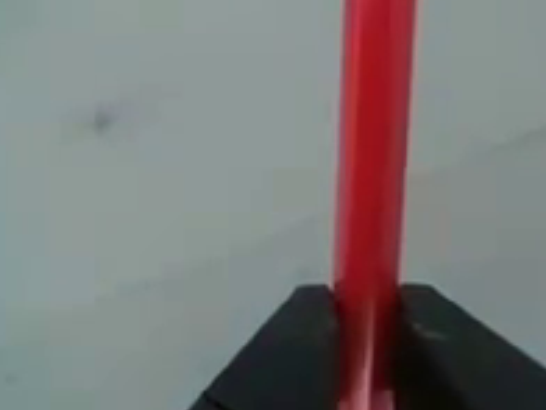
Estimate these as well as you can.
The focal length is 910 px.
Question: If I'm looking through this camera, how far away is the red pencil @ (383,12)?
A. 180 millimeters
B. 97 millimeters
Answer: B.

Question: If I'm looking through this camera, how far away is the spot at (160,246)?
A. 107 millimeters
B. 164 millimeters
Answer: B.

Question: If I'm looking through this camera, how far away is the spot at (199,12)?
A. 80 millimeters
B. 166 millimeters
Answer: B.

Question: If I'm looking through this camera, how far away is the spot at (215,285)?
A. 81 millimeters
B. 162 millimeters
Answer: B.

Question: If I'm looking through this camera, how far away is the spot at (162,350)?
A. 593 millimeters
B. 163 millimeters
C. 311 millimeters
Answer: B.

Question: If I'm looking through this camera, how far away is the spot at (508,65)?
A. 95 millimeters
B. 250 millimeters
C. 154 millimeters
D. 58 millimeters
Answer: C.

